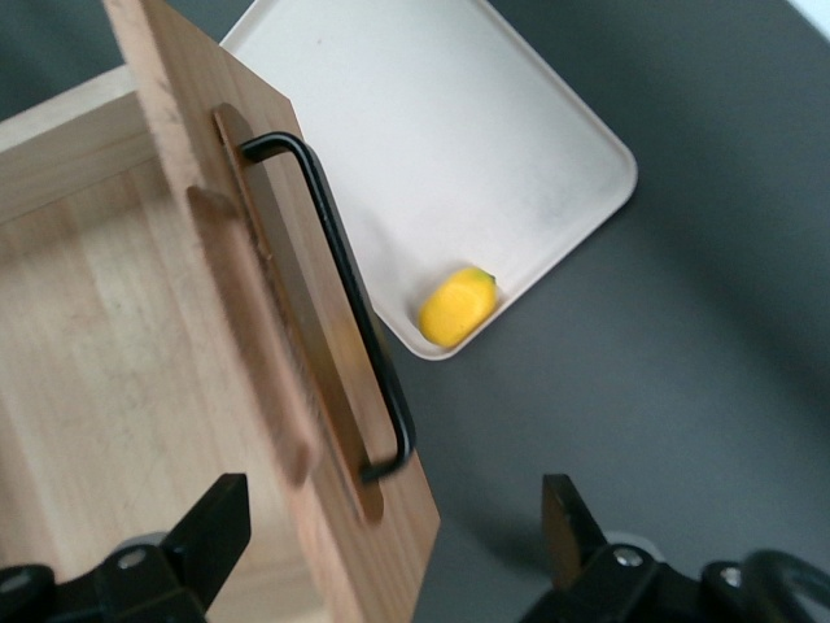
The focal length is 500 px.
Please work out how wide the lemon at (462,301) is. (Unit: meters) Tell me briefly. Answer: To grasp the lemon at (462,301), the gripper must open about 0.050 meters.
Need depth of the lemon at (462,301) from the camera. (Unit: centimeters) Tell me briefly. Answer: The lemon at (462,301) lies at roughly 44.0 centimeters from the camera.
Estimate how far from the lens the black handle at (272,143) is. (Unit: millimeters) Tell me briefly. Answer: In camera coordinates, the black handle at (272,143) has a depth of 209 millimeters.
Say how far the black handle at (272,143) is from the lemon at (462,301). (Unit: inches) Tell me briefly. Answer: Going straight from the black handle at (272,143) to the lemon at (462,301) covers 10.2 inches.
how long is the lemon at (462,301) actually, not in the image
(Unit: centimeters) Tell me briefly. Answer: The overall length of the lemon at (462,301) works out to 7.9 centimeters.
